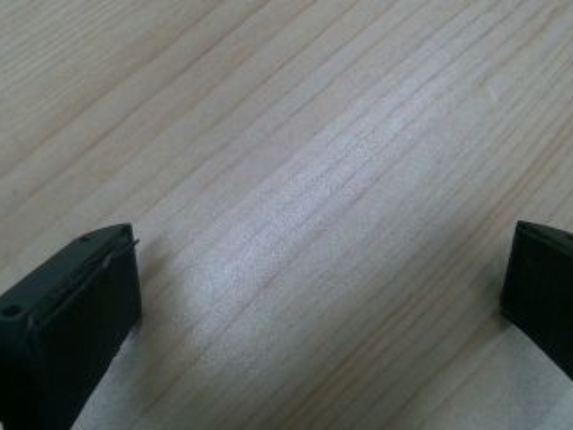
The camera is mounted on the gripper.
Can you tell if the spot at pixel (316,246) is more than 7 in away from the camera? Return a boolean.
False
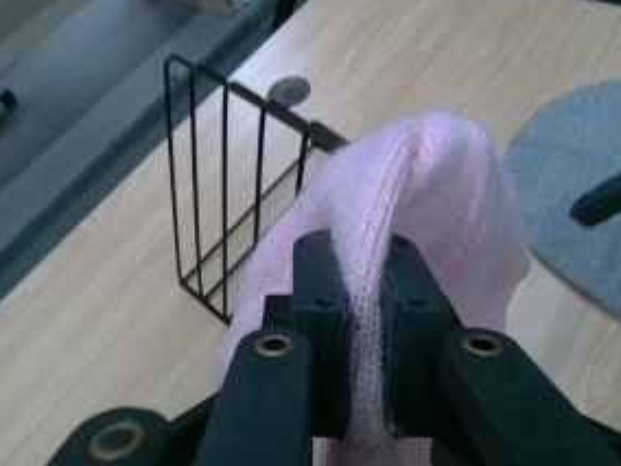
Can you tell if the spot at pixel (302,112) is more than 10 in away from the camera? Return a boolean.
True
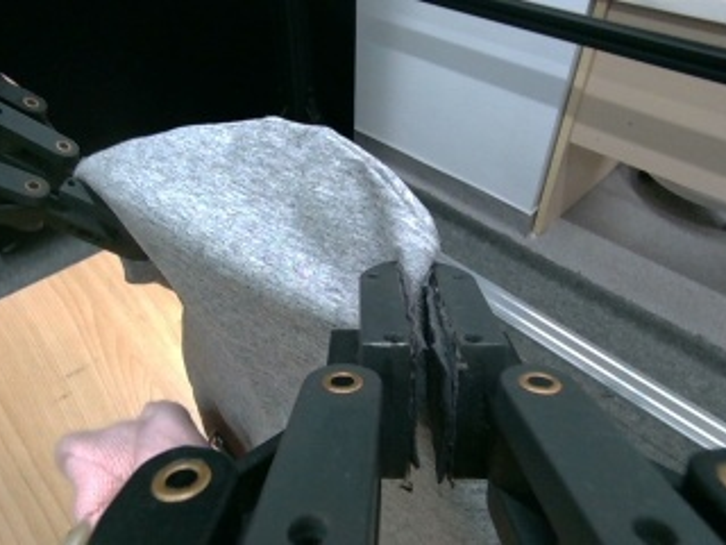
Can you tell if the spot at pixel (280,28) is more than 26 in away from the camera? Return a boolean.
True
